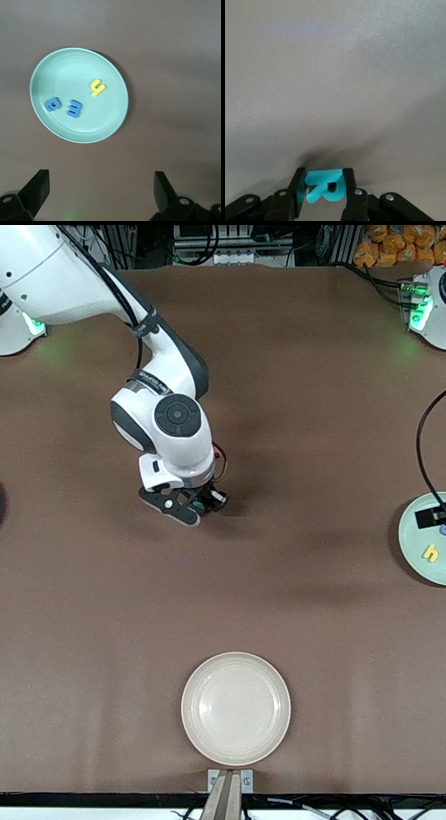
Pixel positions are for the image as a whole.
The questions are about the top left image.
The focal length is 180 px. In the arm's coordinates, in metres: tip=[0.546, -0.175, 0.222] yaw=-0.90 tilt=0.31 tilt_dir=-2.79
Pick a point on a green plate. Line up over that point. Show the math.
Green plate: at (47, 69)
Going straight down, the gripper lands at: (118, 103)
Offset right in the image ≈ -0.140 m
Offset up in the image ≈ 0.069 m
Image right, in the arm's axes = (cos(yaw), sin(yaw)) = (cos(-0.90), sin(-0.90)) = (0.622, -0.783)
Image up, in the arm's axes = (-sin(yaw), cos(yaw)) = (0.783, 0.622)
Move = offset right × image right + offset up × image up = -0.140 × (0.622, -0.783) + 0.069 × (0.783, 0.622) = (-0.033, 0.153) m
New position = tip + move = (0.546, -0.175) + (-0.033, 0.153) = (0.513, -0.022) m
Distance to move = √((-0.033)² + 0.153²) = 0.157 m
Lined up to begin with (within 0.02 m)? 0.157 ≥ 0.02, so no
